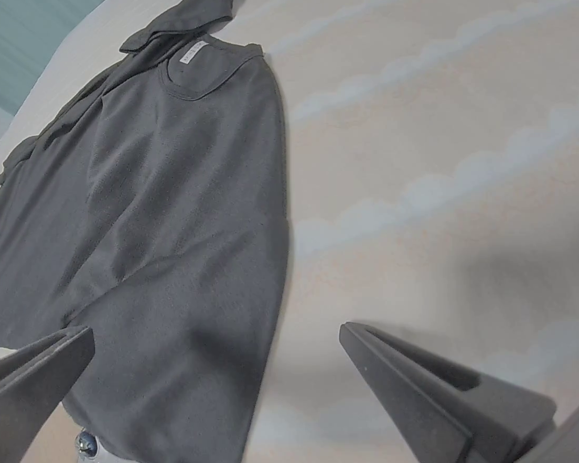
The depth of point (x=128, y=293) is 136 mm.
Looking through the camera, point (x=161, y=109) is about 196 mm away.
Comparing how far point (x=171, y=396) and point (x=87, y=152) are from the camera, the farther is point (x=87, y=152).
